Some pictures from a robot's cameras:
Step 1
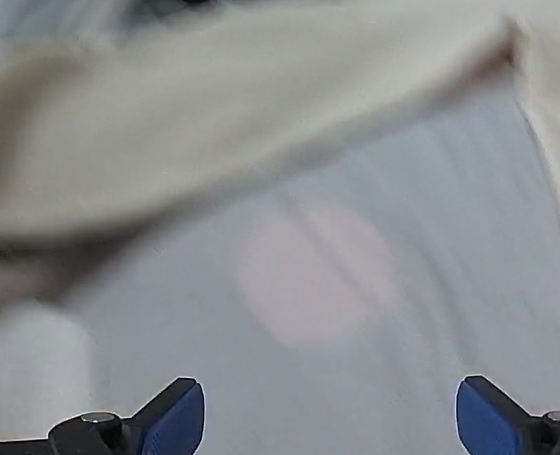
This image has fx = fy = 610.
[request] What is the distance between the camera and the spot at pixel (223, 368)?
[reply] About 22.9 cm
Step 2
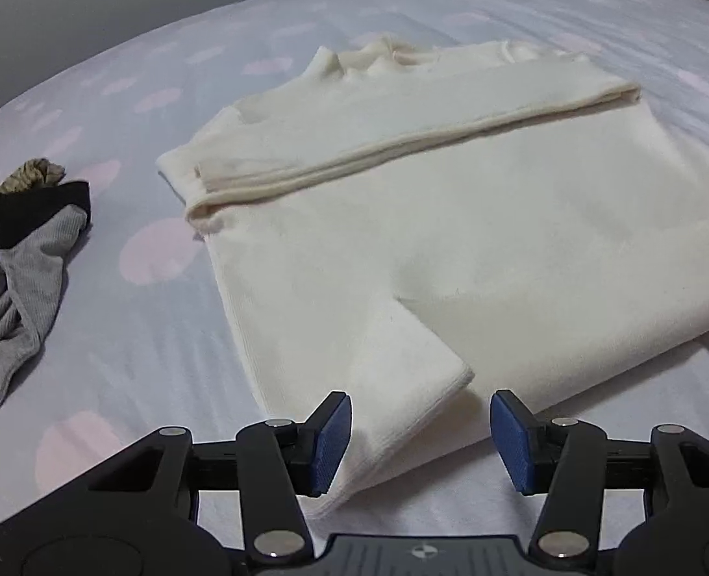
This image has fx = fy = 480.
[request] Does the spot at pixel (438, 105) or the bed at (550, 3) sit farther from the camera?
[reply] The bed at (550, 3)
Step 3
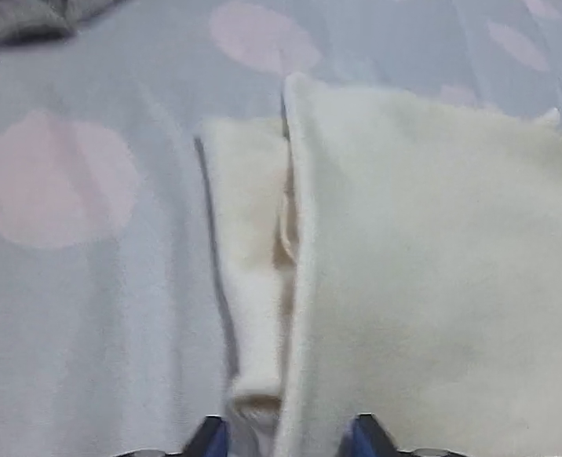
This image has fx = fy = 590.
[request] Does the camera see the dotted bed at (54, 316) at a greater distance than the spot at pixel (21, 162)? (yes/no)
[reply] No
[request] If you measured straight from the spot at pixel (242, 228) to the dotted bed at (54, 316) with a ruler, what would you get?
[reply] About 7.7 cm
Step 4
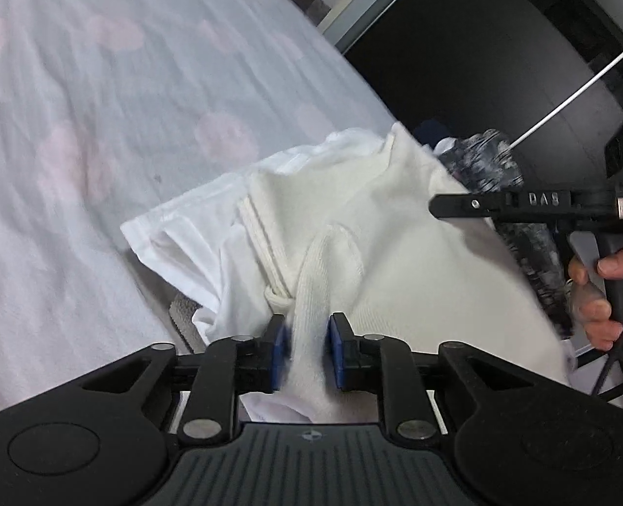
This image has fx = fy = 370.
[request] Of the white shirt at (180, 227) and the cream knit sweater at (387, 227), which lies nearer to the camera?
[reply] The white shirt
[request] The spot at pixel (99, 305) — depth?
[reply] About 16.8 cm
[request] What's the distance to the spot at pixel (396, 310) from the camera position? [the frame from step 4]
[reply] About 19.2 cm
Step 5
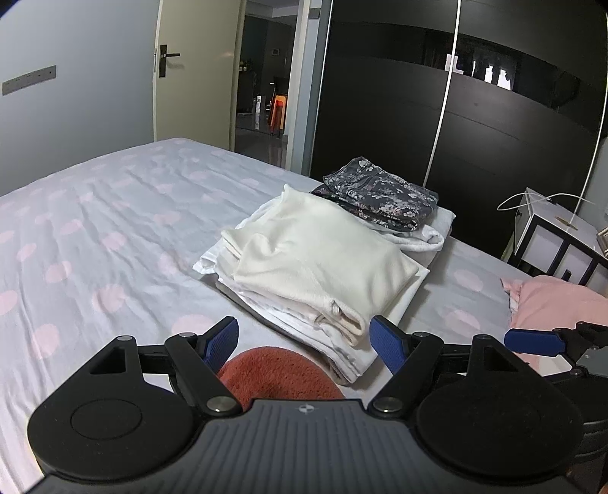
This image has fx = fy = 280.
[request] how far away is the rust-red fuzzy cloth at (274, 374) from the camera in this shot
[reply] About 24.2 cm
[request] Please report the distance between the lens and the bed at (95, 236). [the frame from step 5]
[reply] About 50.4 cm
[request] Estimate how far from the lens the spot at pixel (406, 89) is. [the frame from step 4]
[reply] About 145.2 cm
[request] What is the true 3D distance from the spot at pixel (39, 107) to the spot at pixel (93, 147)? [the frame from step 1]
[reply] About 3.4 cm
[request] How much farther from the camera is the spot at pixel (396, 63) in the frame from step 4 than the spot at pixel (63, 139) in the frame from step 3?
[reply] 120.3 cm
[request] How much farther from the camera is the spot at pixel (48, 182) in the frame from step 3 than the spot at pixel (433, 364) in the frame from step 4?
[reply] 11.6 cm
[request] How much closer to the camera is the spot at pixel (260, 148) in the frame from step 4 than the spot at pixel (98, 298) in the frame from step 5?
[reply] 4.9 cm
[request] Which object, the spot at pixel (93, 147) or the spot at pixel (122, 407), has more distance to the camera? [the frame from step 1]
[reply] The spot at pixel (93, 147)
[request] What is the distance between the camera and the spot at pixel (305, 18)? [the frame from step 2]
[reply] About 75.3 cm
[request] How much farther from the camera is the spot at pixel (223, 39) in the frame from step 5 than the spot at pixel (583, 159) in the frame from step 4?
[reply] 60.7 cm
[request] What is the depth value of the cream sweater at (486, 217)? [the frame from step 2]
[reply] About 28.3 cm
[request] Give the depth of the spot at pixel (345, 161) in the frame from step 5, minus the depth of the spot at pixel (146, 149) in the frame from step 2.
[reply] 134.3 cm
